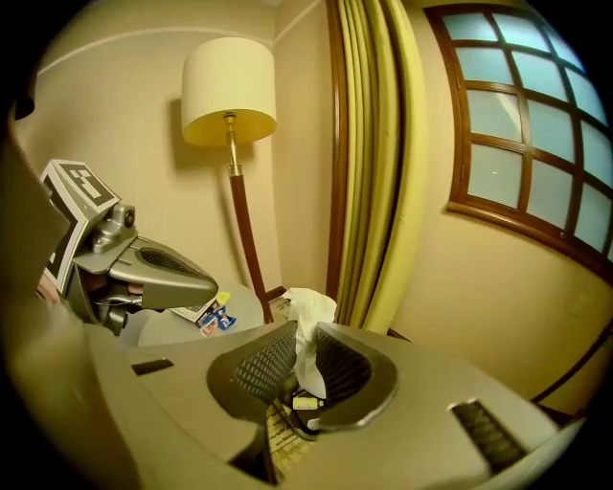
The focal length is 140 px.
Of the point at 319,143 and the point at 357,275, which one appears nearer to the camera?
the point at 319,143

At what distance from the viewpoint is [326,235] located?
0.704 metres

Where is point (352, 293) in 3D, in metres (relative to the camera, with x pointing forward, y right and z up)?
(0.742, 0.250, -0.251)

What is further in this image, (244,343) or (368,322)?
(368,322)

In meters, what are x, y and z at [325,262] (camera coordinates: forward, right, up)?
(0.763, 0.099, -0.084)

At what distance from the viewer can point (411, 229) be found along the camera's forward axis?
1.383ft

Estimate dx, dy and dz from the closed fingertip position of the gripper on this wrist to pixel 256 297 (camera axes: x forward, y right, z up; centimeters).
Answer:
(45.2, -20.1, -15.3)

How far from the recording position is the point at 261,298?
2.830 ft

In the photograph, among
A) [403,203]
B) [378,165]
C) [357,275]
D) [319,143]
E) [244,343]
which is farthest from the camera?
[357,275]

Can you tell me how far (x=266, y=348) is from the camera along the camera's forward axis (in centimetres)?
6.5

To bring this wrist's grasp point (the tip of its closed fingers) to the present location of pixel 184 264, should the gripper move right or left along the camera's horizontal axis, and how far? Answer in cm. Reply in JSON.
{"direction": "left", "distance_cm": 12.7}

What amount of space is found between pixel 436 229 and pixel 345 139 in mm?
555

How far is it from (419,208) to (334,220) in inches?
12.90

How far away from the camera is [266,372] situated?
0.065 meters

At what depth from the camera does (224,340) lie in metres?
0.064

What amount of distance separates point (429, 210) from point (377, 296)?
17.81 inches

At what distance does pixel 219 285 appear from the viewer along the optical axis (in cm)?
60.4

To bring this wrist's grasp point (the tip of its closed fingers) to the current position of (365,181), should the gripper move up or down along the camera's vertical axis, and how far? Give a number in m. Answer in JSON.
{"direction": "up", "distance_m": 0.313}

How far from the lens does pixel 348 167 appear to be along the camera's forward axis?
0.520 m

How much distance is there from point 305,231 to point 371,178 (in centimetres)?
45.1

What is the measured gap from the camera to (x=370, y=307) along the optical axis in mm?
587

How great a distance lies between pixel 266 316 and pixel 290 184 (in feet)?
2.897

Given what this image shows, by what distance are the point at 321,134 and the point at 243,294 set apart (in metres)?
0.772

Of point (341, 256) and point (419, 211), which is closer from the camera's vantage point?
point (419, 211)

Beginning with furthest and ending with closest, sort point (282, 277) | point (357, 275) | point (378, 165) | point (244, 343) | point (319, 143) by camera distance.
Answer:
1. point (282, 277)
2. point (357, 275)
3. point (319, 143)
4. point (378, 165)
5. point (244, 343)

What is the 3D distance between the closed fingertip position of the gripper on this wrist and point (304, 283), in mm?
921

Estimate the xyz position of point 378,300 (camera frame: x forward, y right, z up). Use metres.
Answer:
(0.533, 0.293, -0.216)
